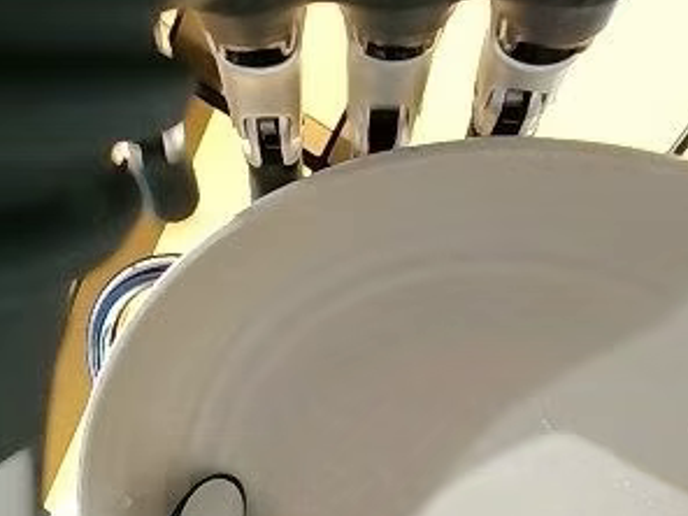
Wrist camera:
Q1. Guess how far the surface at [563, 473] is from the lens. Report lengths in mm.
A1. Maybe 177 mm.

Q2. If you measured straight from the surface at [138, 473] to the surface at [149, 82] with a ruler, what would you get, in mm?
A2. The distance is about 129 mm.

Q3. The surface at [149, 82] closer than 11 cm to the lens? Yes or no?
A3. yes

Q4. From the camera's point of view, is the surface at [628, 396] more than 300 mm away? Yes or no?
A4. no

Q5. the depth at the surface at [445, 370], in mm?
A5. About 177 mm from the camera.

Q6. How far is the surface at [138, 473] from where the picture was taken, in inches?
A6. Depth: 6.7 in.

